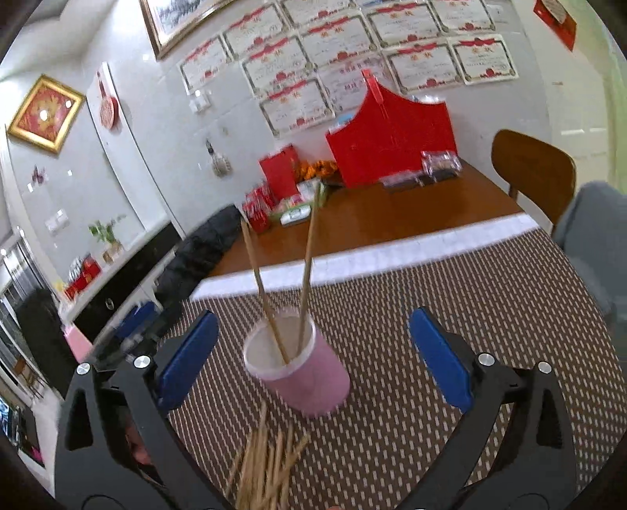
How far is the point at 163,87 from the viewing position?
0.85 metres

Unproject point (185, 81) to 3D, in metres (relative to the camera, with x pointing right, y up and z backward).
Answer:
(-0.603, 0.751, -0.830)

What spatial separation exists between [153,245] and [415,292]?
132.2cm

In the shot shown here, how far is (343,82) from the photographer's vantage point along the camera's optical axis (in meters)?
0.76

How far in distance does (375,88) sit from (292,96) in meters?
0.38

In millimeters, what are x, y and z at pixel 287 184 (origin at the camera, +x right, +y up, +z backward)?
(-100, 217, -888)

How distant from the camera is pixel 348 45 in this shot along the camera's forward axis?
0.66m

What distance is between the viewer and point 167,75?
814 millimetres

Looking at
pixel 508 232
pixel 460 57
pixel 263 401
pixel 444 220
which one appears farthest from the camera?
pixel 460 57

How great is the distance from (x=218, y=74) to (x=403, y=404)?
3.908 ft

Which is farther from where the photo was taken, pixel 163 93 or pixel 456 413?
pixel 163 93

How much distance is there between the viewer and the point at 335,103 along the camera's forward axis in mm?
811

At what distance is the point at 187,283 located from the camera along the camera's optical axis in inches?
26.53

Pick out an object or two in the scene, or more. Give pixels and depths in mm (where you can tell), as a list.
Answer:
- wooden chair [533, 173]
- brown woven placemat [451, 314]: 266 mm
- pink cup [314, 381]: 199 mm

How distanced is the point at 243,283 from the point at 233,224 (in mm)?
405

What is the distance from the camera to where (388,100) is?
59.1 cm

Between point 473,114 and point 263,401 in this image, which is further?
point 473,114

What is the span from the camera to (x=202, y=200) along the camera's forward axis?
119.0 centimetres
